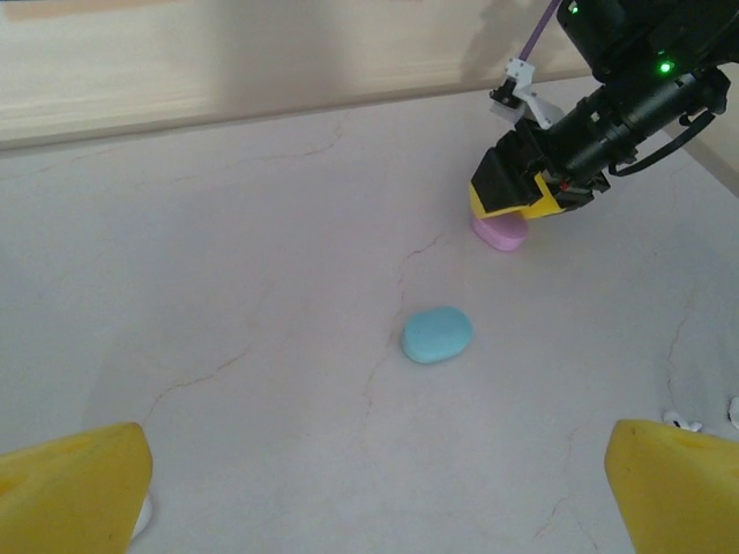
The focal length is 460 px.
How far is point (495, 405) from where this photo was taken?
1.216 ft

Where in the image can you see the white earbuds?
(681, 423)

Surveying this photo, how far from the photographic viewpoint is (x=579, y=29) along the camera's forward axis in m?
0.355

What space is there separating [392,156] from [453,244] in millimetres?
138

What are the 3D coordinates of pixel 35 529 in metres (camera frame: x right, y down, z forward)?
(-0.048, 0.037, 0.065)

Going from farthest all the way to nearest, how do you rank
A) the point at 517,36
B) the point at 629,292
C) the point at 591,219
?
1. the point at 517,36
2. the point at 591,219
3. the point at 629,292

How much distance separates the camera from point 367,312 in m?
0.404

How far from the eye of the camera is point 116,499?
8.6 cm

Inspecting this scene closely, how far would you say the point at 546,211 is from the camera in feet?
1.467

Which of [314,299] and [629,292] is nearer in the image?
[314,299]

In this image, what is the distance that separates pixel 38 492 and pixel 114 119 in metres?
0.524

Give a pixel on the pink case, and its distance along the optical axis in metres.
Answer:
(500,232), 0.456 metres

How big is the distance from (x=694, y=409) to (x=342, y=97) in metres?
0.510

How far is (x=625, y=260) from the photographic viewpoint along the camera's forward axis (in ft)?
1.595

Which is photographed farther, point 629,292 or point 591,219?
point 591,219

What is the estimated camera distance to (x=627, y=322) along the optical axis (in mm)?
438

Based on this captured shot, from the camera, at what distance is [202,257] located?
0.412 meters

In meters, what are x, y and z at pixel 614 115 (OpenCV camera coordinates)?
(0.187, -0.122, 0.345)

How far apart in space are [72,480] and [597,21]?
414 mm
